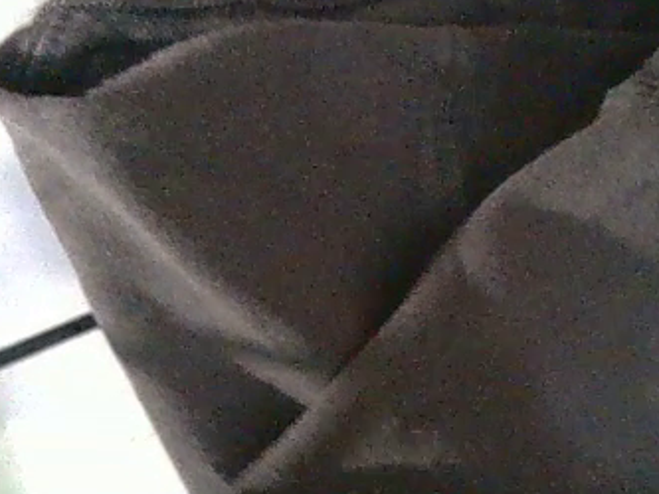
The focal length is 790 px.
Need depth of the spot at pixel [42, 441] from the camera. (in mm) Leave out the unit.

171

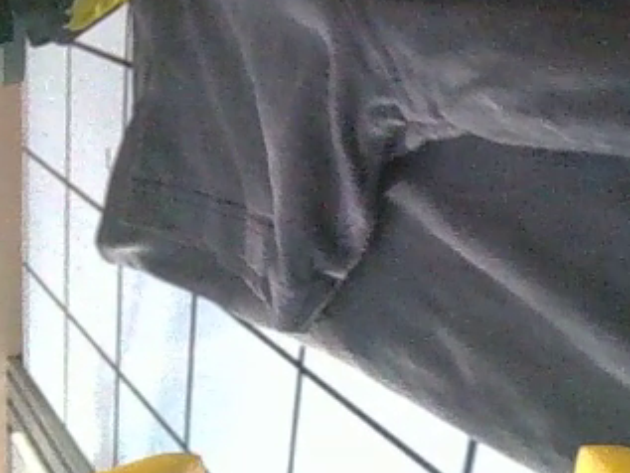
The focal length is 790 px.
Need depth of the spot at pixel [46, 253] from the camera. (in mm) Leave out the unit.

630

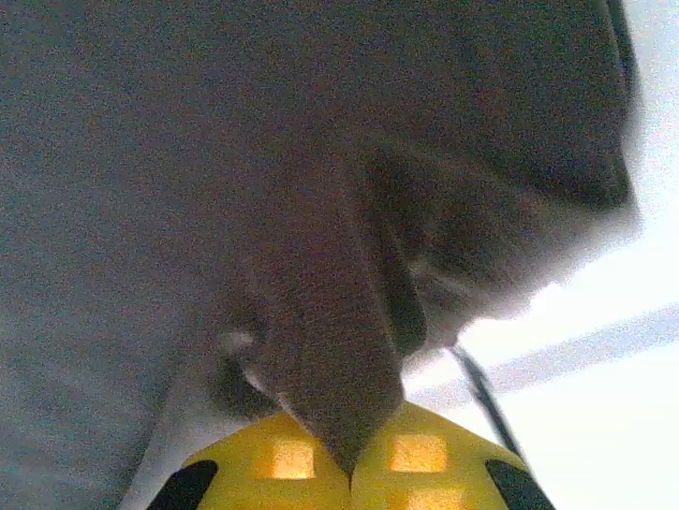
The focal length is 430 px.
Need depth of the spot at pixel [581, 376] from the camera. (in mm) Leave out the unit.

105

